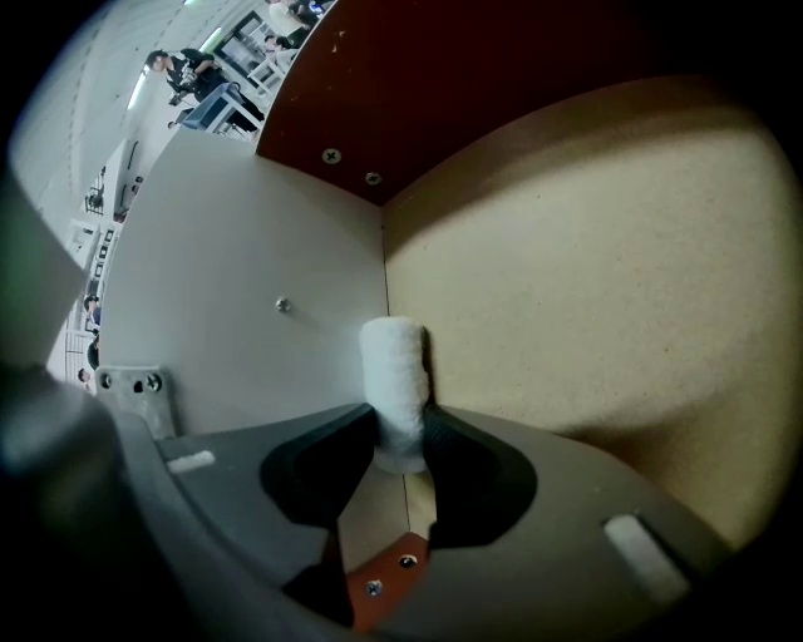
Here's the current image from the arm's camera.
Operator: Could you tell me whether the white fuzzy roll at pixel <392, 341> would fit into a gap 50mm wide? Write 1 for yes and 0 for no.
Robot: 1
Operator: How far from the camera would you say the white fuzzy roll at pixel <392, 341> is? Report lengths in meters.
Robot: 0.102m.
